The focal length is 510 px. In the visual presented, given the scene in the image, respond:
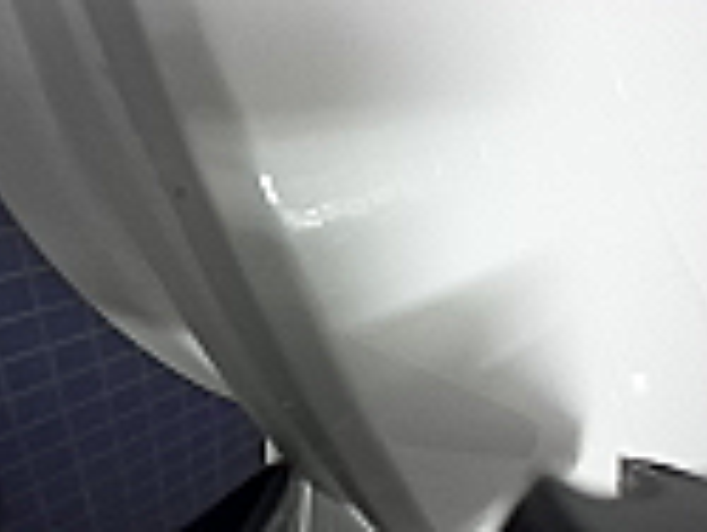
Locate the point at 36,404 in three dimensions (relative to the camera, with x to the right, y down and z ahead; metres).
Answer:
(-0.401, 0.176, 0.650)

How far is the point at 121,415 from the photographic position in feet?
2.460

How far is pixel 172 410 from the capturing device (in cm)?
81.8

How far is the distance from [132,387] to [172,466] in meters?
0.204

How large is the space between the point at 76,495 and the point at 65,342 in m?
0.260

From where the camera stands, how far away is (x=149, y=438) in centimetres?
80.3

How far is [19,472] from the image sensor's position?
66.7cm

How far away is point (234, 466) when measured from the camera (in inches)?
38.62

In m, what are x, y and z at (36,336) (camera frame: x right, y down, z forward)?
(-0.380, 0.085, 0.619)

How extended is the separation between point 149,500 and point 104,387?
0.880 ft

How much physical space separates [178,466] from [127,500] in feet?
0.296

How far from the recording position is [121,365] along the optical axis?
71.8 centimetres

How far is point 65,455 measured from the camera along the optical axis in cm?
70.6

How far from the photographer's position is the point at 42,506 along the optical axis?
2.325 ft

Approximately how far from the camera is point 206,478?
36.83 inches

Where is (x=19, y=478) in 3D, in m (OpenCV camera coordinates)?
(-0.437, 0.279, 0.670)
